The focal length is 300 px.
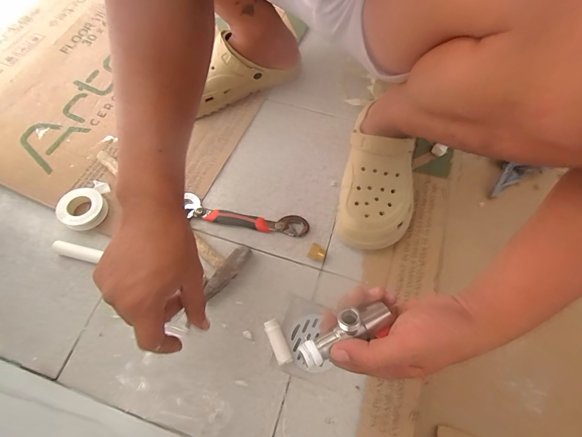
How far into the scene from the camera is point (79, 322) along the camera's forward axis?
43.4cm

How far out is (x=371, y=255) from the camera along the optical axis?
0.485 meters

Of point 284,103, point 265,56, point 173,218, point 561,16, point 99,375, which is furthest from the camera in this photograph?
point 284,103

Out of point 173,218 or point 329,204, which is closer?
point 173,218

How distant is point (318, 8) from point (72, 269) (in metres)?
0.516

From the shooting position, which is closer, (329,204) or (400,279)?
(400,279)

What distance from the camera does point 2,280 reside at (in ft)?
1.483

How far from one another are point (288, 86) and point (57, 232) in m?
0.487

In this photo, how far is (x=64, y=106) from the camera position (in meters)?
0.561

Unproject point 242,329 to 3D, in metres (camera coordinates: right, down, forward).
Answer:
(-0.071, 0.160, 0.439)

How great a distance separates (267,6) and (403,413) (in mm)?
637

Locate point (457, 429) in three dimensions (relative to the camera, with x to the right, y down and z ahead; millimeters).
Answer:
(211, 267, 383)

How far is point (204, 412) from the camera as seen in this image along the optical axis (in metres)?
0.389

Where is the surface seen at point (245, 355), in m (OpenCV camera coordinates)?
(-0.064, 0.192, 0.426)

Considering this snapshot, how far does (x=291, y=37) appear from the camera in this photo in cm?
55.6

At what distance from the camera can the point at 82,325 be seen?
433mm

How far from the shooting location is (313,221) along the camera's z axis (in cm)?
50.4

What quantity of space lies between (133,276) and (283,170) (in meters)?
0.347

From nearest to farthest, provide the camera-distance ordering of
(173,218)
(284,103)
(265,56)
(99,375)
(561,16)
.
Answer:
(561,16) < (173,218) < (99,375) < (265,56) < (284,103)

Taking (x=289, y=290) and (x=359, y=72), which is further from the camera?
(x=359, y=72)

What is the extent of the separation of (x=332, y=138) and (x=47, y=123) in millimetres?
522

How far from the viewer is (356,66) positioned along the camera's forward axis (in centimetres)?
63.1

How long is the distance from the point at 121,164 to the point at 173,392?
300 millimetres
